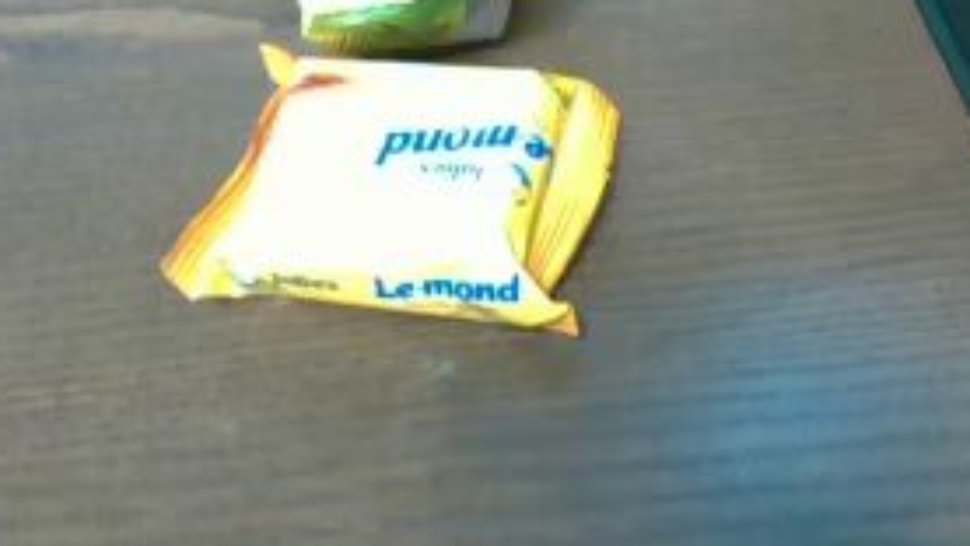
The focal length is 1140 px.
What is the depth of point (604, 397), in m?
0.22
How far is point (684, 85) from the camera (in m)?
0.26
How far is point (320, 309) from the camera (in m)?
0.23
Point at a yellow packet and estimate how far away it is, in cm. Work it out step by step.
Location: (407, 194)
Edge pixels: (235, 171), (594, 206)
Size in the image = √((594 − 235)² + (206 − 171)²) = 361 px
Real size ≈ 7.1 cm
Depth = focal length × real size ÷ size in the image = 1140 × 7.1 ÷ 361 = 22.4 cm
